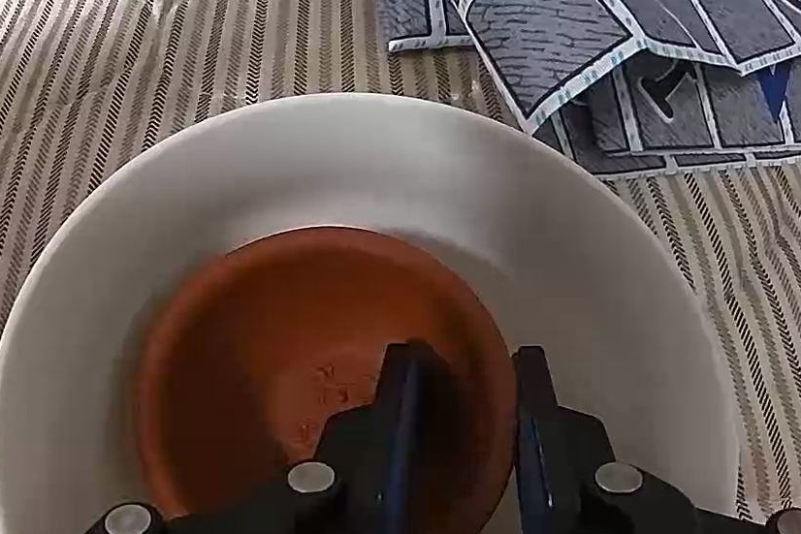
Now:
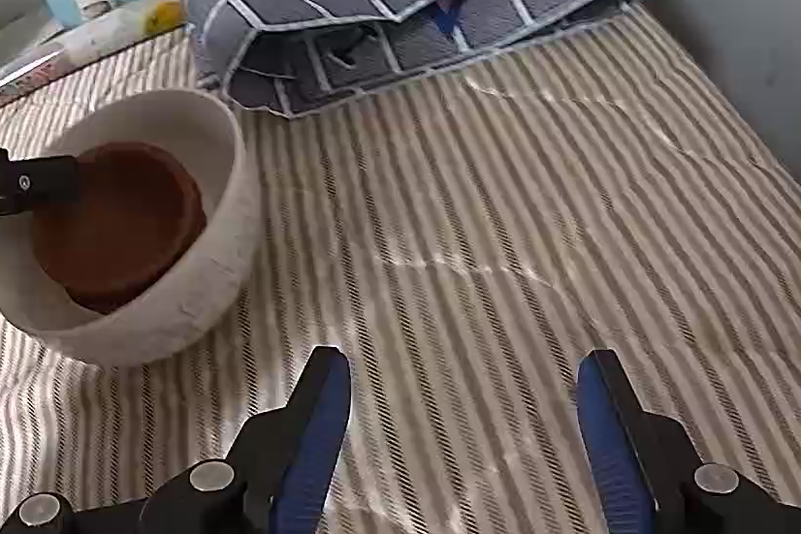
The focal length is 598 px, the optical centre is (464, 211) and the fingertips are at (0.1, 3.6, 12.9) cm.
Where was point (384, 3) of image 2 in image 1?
[722, 38]
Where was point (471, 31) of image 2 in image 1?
[797, 117]
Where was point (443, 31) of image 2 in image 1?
[769, 103]
